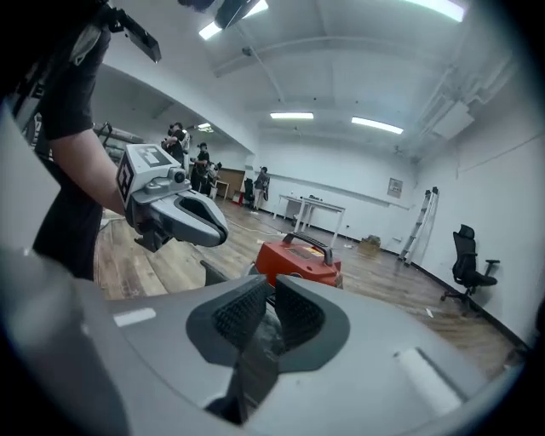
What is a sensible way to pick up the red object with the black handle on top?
Grip it firmly by the black handle on top and lift it straight up, keeping it level.

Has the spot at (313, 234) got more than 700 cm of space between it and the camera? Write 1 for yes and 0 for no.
0

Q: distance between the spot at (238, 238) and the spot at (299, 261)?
That's roughly 133 cm.

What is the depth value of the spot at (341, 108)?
That's 268 cm.

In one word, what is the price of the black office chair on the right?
Unknown

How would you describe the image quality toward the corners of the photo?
The corners are dark, with the curved distortion of a wide-angle lens.

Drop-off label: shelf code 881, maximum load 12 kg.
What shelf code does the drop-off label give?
The label gives shelf code 881.

